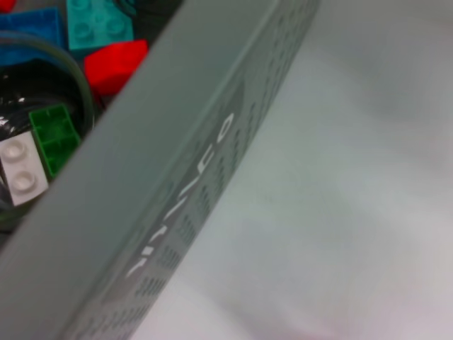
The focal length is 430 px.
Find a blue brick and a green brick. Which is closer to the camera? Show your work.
Blue brick: pixel (98, 25), depth ≈ 22.0 cm
Green brick: pixel (57, 137), depth ≈ 19.3 cm
Comparison: 19.3 < 22.0
Answer: green brick
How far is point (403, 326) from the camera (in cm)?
19.0
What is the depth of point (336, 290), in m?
0.19
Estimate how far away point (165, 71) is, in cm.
5.1
